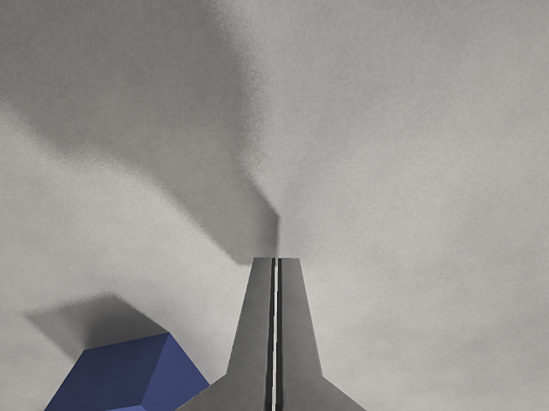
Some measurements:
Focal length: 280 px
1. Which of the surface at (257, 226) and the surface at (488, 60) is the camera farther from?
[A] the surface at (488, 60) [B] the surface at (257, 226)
B
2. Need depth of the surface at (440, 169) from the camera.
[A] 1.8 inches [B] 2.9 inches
B
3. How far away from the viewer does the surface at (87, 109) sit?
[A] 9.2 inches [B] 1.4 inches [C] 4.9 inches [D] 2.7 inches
D
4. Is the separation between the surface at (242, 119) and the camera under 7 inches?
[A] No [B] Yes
B
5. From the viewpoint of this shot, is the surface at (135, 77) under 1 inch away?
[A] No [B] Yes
A
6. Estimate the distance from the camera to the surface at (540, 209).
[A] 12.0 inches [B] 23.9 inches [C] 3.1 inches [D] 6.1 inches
C
